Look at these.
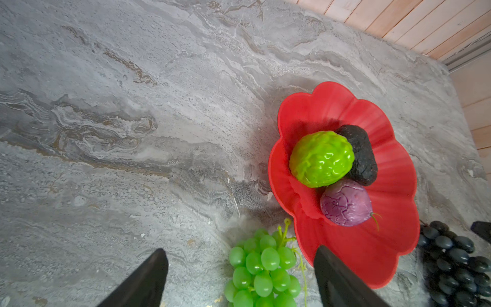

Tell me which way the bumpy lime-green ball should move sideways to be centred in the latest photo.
left
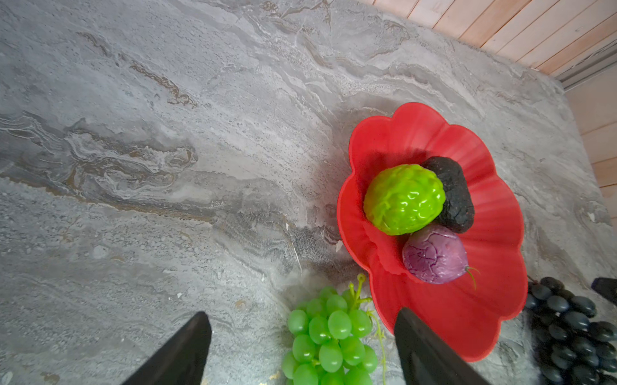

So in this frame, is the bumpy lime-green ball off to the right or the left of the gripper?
right
